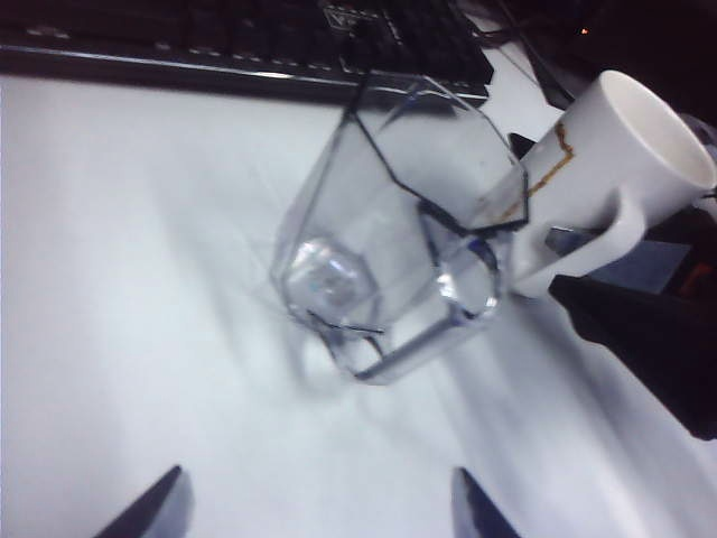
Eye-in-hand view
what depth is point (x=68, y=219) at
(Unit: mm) 209 millimeters
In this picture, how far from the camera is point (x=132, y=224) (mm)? 222 millimeters
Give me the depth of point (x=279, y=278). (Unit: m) 0.244 meters
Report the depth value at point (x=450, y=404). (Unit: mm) 255 millimeters
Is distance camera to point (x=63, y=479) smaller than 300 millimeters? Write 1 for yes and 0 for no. 1
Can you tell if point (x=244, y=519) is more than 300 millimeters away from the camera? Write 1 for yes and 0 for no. 0
